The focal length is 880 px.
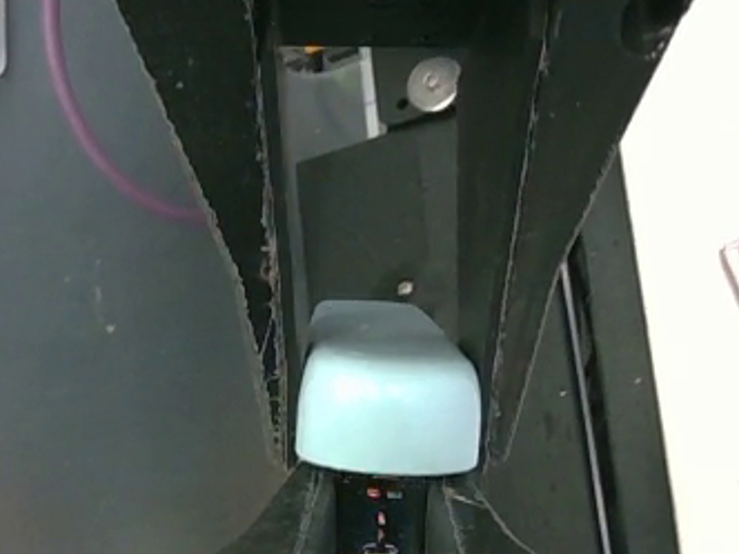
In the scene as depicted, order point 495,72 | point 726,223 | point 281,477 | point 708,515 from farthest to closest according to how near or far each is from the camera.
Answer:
point 281,477
point 726,223
point 708,515
point 495,72

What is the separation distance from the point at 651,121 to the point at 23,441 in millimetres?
405

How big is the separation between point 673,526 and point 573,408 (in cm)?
6.8

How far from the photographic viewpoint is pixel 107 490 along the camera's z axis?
0.50m

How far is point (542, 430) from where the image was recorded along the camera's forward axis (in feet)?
1.30

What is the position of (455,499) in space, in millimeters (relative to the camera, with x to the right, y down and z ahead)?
(12, 32, 122)

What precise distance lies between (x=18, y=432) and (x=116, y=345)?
0.294 ft

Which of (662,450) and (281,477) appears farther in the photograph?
(281,477)

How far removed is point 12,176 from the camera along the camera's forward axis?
23.64 inches

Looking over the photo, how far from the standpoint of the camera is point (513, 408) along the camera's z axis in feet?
0.47

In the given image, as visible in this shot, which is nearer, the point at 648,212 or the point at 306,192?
the point at 648,212

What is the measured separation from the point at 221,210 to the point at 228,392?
36.7 cm

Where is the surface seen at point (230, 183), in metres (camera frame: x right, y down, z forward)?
(-0.019, -0.012, 0.120)

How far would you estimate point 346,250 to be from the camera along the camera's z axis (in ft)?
1.52

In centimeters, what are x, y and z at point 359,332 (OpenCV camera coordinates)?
(-0.2, 0.9, 14.5)

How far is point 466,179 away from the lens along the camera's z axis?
0.16 metres

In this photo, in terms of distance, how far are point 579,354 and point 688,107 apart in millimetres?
123

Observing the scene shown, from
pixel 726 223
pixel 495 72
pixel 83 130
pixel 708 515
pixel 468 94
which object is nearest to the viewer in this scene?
pixel 495 72

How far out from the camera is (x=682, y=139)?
401 millimetres

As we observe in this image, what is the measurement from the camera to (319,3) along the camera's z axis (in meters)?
0.16

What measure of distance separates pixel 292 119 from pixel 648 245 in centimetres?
21.4

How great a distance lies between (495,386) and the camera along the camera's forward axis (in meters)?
0.14

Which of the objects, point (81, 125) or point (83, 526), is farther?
point (81, 125)
